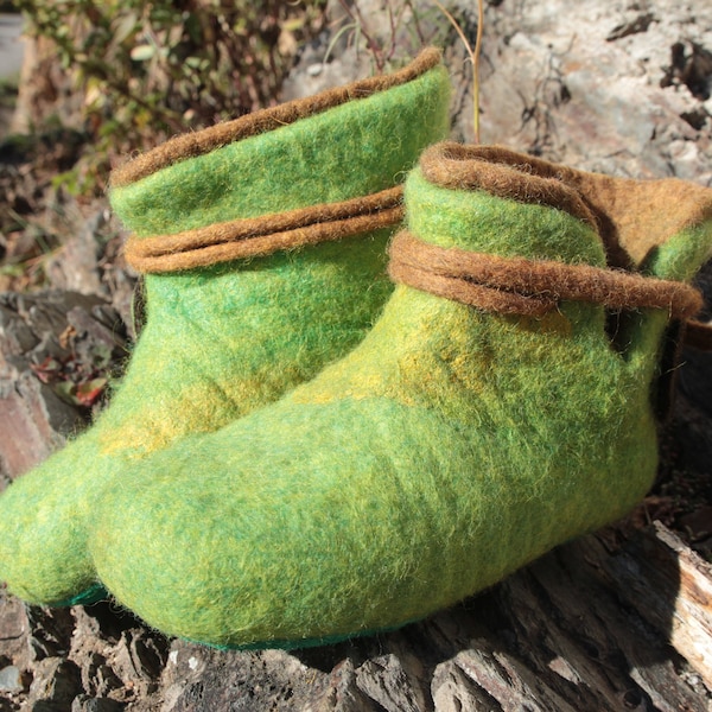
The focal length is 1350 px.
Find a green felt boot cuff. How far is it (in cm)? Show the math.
Location: (288, 153)
Opposite edges: (115, 210), (447, 103)
Span in pixels = sqrt((447 - 115)^2 + (210 - 103)^2) = 349 px
Physical span: about 14.5 cm
Depth = focal length * physical span / span in pixels = 1350 * 14.5 / 349 = 56.1 cm
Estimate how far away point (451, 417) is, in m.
0.510
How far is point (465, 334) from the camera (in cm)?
51.4
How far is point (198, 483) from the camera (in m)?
0.488
